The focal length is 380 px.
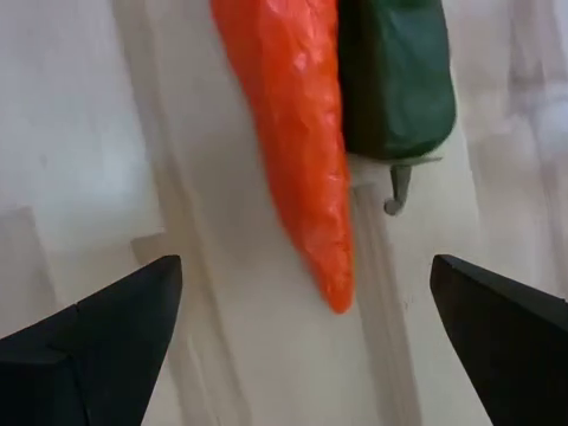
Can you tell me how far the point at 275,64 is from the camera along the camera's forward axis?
0.118m

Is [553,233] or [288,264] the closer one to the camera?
[288,264]

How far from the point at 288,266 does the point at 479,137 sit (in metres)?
0.100

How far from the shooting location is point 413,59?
12.2 centimetres

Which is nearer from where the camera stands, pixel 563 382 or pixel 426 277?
pixel 563 382

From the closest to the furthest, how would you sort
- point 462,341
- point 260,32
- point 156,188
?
point 462,341, point 260,32, point 156,188

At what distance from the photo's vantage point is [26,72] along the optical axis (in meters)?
0.131

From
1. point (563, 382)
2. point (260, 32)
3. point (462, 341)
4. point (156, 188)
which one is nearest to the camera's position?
point (563, 382)

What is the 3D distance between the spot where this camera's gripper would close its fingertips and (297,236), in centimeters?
3.0

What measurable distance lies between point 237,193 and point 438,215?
0.284ft

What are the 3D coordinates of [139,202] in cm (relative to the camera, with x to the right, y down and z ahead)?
(-5.4, -0.4, 14.1)

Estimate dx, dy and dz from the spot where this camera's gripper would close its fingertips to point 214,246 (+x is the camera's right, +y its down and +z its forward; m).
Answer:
(-0.036, -0.005, 0.038)

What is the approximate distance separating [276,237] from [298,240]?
1.6cm

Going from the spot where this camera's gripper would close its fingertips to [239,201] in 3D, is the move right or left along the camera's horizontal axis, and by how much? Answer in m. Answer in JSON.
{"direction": "left", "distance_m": 0.026}

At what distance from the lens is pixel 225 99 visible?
145 millimetres

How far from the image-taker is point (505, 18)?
6.50 inches

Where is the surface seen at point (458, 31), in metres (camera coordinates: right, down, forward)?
(0.074, -0.077, 0.161)

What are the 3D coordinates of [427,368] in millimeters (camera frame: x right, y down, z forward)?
(63, 69, 170)

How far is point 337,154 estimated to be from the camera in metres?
0.129

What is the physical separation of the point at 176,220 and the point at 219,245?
0.019 metres

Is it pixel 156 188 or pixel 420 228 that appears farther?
pixel 420 228

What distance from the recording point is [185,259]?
0.478 ft

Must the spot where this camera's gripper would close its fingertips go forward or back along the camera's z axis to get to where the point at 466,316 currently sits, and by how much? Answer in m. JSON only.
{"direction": "back", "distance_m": 0.018}

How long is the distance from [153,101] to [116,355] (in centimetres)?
9.8

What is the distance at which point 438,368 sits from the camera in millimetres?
171

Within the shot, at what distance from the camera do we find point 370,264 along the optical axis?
0.161 meters

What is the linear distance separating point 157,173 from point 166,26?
0.054m
